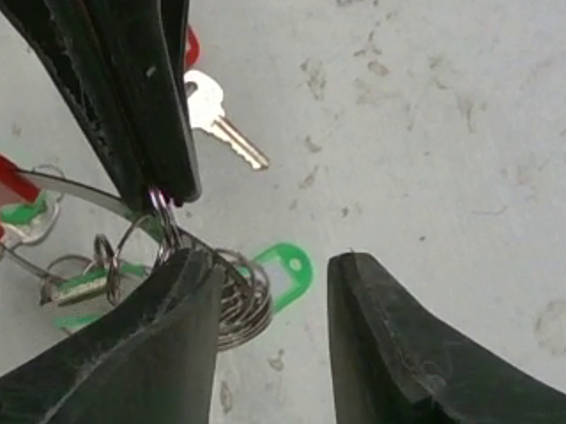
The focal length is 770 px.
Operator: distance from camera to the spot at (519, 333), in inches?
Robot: 13.0
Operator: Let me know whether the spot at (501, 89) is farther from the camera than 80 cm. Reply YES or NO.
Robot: NO.
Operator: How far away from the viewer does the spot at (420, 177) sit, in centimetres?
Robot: 34.4
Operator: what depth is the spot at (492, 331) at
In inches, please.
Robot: 12.8
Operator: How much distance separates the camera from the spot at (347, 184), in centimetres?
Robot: 33.3
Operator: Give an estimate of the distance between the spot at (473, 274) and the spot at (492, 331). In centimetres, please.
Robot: 2.5
